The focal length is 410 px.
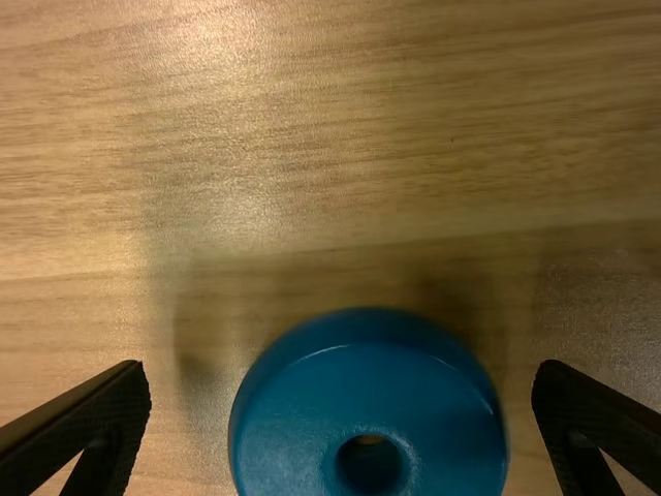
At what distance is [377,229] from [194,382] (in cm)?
6.4

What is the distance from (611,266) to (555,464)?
0.172 feet

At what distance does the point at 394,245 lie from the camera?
0.100 m

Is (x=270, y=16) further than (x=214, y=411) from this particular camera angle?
No

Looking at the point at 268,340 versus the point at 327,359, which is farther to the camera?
the point at 268,340

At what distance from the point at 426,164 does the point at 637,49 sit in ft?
0.171

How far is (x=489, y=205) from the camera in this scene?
0.318 ft

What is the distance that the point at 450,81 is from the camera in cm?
9.2

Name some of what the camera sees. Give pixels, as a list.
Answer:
- dark blue ring (368,412)

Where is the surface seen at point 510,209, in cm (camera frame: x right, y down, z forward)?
(4.3, -0.9, 9.7)

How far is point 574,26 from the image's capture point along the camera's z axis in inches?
3.48

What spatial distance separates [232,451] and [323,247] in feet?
0.169

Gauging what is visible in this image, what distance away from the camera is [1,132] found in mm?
97

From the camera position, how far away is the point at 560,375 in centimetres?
7.4

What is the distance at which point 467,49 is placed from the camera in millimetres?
90

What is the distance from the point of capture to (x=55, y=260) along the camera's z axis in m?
0.103

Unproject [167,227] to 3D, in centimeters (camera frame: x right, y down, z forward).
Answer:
(-4.1, -0.5, 10.0)
